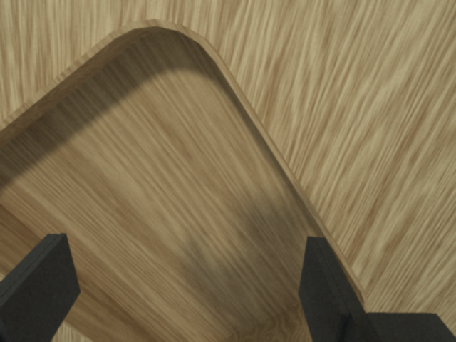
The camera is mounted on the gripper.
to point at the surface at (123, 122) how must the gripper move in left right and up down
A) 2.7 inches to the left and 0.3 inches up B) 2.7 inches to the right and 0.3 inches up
A
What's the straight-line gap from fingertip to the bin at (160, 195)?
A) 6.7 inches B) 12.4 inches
A
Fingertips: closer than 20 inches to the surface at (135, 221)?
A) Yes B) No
A
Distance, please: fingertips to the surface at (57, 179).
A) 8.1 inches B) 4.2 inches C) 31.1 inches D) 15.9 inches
A
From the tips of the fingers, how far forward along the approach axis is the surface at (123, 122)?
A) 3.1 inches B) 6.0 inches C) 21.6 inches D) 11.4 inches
B
